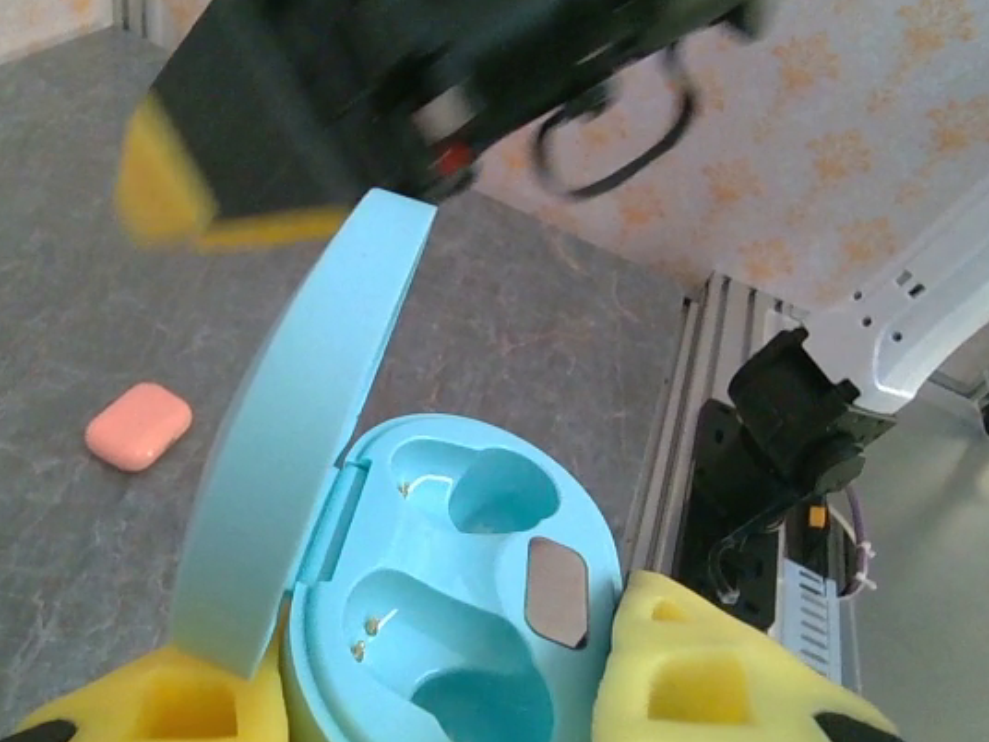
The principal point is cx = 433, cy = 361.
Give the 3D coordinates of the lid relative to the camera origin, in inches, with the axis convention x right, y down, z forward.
-0.5, 0.2, 2.4
